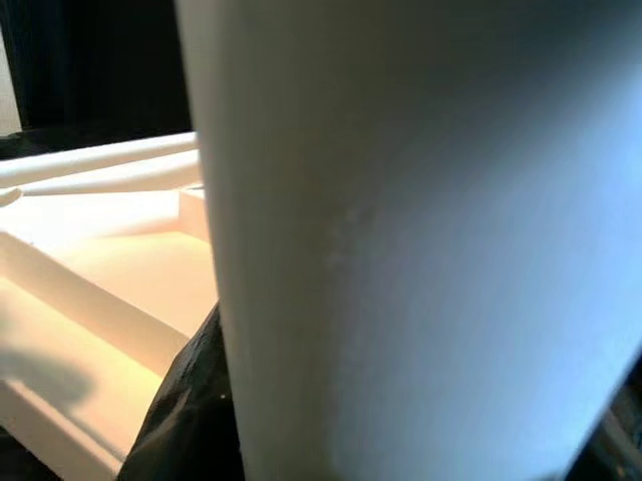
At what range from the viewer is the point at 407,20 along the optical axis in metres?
0.04

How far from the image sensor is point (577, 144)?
0.05m

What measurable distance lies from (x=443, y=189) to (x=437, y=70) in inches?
0.51

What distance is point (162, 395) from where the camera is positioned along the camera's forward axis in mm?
65

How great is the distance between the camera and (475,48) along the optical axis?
0.139 feet

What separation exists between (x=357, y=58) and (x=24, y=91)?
100.6cm

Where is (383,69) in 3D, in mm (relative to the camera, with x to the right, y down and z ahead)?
(7, -18, 43)

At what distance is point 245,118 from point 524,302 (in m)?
0.04

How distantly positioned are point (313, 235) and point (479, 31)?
0.03 meters

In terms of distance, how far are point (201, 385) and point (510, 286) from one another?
48 millimetres

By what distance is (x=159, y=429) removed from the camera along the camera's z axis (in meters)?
0.06

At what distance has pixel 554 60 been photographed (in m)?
0.04

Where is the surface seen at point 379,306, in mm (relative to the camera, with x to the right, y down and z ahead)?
(8, 9, 53)

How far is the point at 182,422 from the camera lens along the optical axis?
0.199ft

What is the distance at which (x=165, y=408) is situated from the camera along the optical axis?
0.206ft

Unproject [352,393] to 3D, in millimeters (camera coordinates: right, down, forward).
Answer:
(4, 23, 58)

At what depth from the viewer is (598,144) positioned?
46 millimetres

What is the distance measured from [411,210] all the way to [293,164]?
0.01 m
